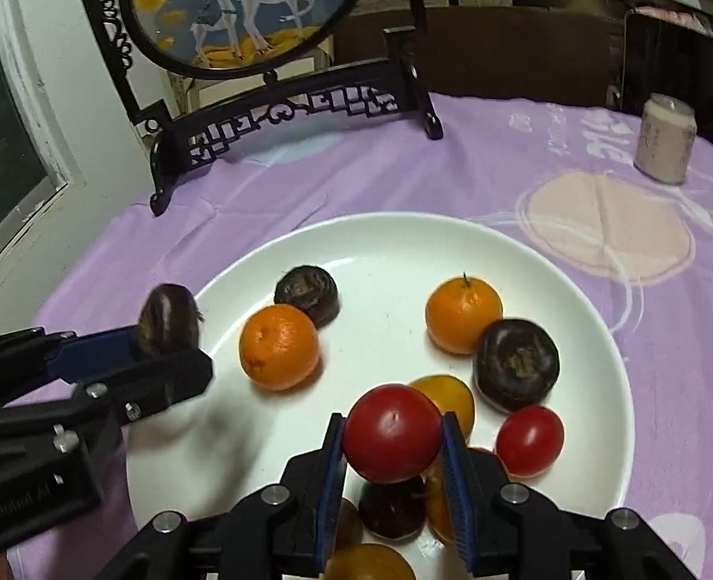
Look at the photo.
1. Which has more distance from the camera: the pale can at [664, 137] or the red tomato at [393, 432]?
the pale can
2. Which has more distance from the camera: pixel [440, 185] or the plate at [600, 334]?
pixel [440, 185]
3. Which has more distance from the camera: pixel [81, 296] or pixel [370, 48]?
pixel [370, 48]
